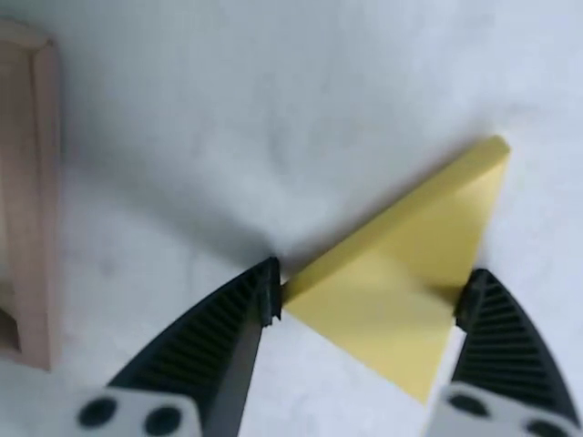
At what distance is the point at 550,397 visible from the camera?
77 mm

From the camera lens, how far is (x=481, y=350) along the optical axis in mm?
90

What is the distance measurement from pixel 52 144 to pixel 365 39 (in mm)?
77

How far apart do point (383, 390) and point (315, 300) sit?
0.195 ft

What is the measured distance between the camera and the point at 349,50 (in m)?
0.079

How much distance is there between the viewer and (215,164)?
0.326ft

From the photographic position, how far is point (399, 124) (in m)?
0.087

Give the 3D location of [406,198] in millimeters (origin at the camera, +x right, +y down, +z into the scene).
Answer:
(25, -5, 98)

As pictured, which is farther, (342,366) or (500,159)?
(342,366)

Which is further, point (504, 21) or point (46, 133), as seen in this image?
point (46, 133)

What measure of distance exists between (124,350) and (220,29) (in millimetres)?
125

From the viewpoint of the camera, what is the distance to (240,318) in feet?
0.328

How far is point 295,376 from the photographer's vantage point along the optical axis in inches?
5.98

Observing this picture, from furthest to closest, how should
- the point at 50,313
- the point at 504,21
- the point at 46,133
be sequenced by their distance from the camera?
the point at 50,313, the point at 46,133, the point at 504,21

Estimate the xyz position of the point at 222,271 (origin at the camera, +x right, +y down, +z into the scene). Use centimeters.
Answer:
(-2.3, 1.6, 12.2)

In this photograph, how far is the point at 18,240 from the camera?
0.117 meters

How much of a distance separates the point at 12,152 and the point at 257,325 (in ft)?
0.240
